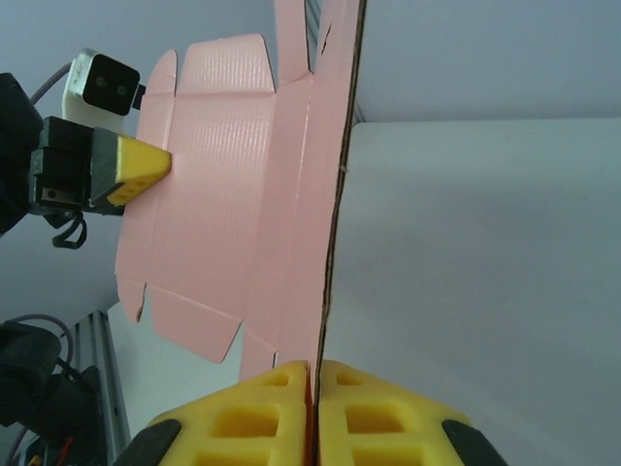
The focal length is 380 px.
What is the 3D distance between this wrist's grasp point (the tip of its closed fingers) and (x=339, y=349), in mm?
310

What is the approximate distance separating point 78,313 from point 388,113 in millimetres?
792

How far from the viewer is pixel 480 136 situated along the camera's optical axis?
1.961 ft

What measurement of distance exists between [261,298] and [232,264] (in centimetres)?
3.6

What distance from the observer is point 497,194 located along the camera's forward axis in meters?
0.468

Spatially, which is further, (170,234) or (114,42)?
(114,42)

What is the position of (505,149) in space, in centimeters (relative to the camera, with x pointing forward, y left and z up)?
(53.6, -27.5, 11.7)

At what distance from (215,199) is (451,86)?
0.608 m

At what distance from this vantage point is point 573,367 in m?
0.275

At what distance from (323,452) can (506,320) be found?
0.325 metres

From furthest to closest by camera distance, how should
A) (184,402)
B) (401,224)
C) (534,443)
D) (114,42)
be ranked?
(114,42) → (401,224) → (184,402) → (534,443)

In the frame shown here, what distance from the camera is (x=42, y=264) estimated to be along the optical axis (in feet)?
2.284

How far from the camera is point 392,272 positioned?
447mm

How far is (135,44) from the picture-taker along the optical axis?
0.693 metres

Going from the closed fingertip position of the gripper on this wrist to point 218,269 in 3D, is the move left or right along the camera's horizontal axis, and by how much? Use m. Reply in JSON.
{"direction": "left", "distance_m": 0.061}

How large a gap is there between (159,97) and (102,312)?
621 mm

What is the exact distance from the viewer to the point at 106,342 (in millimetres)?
628

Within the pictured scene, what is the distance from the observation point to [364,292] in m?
0.441

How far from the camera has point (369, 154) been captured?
0.742m

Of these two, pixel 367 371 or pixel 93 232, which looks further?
pixel 93 232

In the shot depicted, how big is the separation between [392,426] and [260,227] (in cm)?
16.4

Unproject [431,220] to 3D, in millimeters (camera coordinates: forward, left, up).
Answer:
(490, -154, 15)

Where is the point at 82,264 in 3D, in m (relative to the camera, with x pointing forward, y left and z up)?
(0.731, 0.446, -0.062)

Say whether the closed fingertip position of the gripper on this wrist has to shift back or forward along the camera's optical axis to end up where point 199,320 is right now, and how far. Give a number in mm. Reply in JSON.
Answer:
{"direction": "forward", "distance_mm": 160}

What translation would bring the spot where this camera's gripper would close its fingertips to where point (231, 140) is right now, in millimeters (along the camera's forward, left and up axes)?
(150, 53, 95)

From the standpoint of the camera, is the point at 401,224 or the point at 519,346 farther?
the point at 401,224

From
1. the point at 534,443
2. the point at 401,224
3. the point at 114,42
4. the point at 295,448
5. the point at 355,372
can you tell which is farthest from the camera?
the point at 114,42
